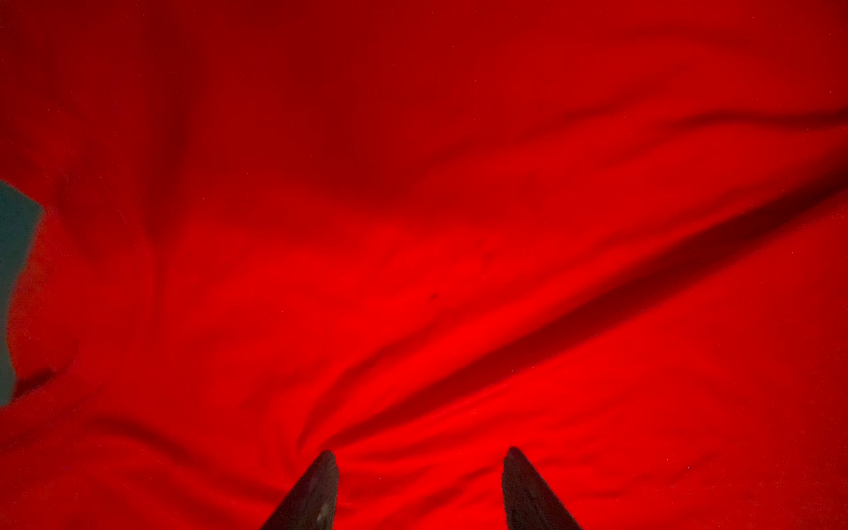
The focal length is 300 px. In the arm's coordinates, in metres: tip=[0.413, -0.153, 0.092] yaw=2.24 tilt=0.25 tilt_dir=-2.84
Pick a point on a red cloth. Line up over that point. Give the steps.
Red cloth: pixel (413, 236)
Spot straight below the gripper: (403, 343)
Error right in the image: about 0.006 m
Error up in the image: about 0.056 m
Image right, in the arm's axes = (cos(yaw), sin(yaw)) = (cos(2.24), sin(2.24)) = (-0.620, 0.784)
Image up, in the arm's axes = (-sin(yaw), cos(yaw)) = (-0.784, -0.620)
Move = error right * image right + error up * image up = 0.006 * (-0.620, 0.784) + 0.056 * (-0.784, -0.620) = (-0.048, -0.030) m
New position = tip + move = (0.413, -0.153) + (-0.048, -0.030) = (0.365, -0.183) m
Length of the move = sqrt((-0.048)^2 + (-0.030)^2) = 0.057 m
Lined up before moving (within 0.02 m)? 0.057 >= 0.02, so no
